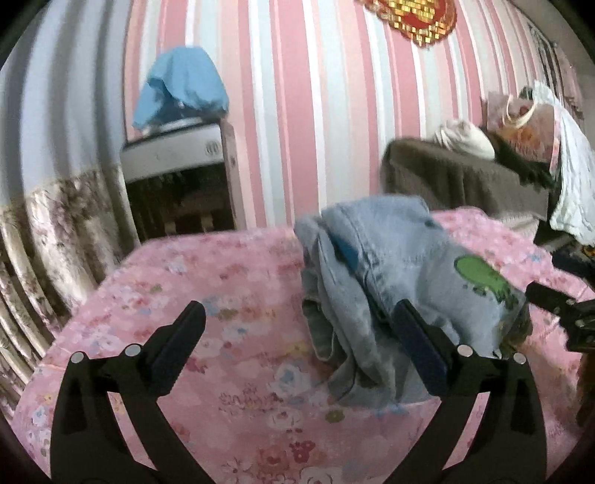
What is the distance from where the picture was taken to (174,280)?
0.365 m

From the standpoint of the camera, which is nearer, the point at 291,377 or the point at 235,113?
the point at 291,377

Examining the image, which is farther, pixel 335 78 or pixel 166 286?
pixel 335 78

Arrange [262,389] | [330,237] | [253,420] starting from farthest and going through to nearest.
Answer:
[330,237] → [262,389] → [253,420]

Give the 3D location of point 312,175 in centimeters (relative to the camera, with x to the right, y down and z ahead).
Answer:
(6.5, -27.3, 95.9)

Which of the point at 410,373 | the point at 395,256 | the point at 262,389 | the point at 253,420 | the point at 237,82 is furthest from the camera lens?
the point at 237,82

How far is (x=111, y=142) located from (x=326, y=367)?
105.9cm

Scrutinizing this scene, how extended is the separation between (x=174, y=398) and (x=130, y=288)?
267 mm

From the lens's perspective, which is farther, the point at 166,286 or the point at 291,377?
the point at 166,286

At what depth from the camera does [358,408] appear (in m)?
0.154

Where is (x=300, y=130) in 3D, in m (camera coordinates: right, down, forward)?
(0.012, -0.447, 0.872)

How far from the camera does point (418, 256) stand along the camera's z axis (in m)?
0.230

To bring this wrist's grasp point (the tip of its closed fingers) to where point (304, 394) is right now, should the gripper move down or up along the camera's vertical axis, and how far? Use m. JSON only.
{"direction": "down", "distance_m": 0.107}

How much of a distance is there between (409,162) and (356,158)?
0.841ft

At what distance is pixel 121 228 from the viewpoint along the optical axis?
0.676 metres

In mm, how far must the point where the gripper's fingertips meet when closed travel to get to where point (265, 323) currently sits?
161

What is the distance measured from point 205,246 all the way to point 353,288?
397mm

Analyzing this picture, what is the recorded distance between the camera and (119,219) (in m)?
0.664

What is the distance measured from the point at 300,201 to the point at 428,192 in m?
0.538

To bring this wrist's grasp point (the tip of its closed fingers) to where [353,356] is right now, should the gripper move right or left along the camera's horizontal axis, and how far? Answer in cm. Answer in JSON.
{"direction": "right", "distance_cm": 3.9}

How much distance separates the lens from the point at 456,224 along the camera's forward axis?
0.482 metres

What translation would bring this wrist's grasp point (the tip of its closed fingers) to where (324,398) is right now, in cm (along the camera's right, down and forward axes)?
(2.4, 10.8, 3.8)

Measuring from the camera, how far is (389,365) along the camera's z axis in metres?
0.125

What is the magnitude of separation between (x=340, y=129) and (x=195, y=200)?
650 millimetres

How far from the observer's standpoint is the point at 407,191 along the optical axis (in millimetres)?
842

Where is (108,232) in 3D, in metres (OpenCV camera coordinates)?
(-0.626, -0.020, 0.570)

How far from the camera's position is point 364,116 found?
2.845 ft
